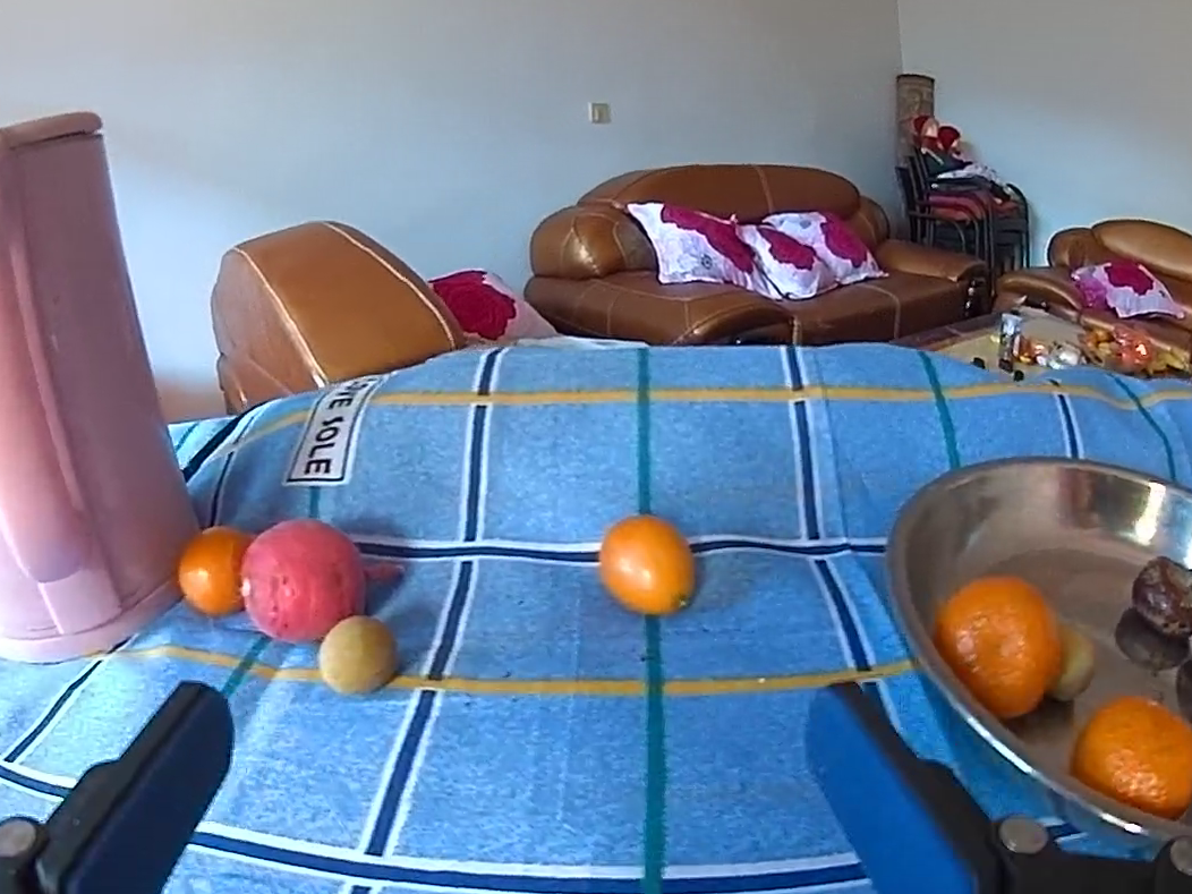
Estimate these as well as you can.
(1) For a person standing where the camera is and facing the same way, which hand, left or right, is nearer to the pink kettle?
Solution: Left
(2) In a copy of this image mirrored top-to-bottom, is the pink kettle to the right or left of the small orange @ (x=212, y=569)?
Solution: Left
(3) Suppose the small yellow-green fruit @ (x=357, y=652) gets nudged to the right in the picture; would it end up more centred?
Solution: Yes
(4) Is there more horizontal room between the red round fruit @ (x=303, y=578) and the right edge of the photo than between it and the left edge?
Solution: Yes
(5) Would turning the camera left swing it toward or away from the small orange @ (x=212, y=569)?
Solution: Toward
(6) If pixels are streamed from the bottom row upward, does the red round fruit @ (x=303, y=578) arrive before the pink kettle?
Solution: Yes
